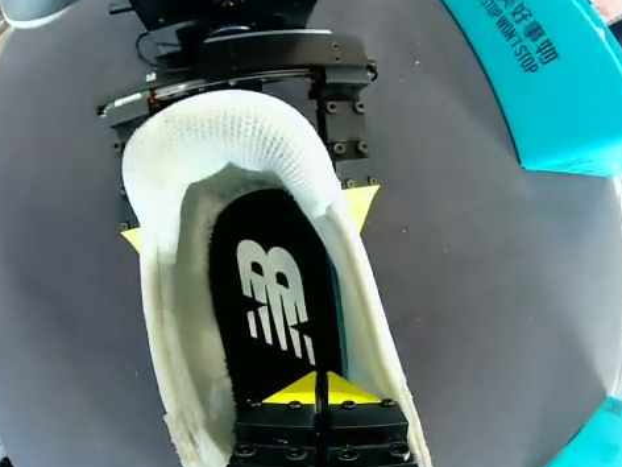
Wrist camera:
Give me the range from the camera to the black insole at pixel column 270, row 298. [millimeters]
115 mm
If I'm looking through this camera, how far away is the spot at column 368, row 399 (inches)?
3.1 in
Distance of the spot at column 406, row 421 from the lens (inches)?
2.6 in
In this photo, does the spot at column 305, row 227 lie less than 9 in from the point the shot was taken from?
Yes
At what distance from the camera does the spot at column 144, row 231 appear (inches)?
2.7 in
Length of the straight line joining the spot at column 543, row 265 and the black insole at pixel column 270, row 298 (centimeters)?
25.0 cm
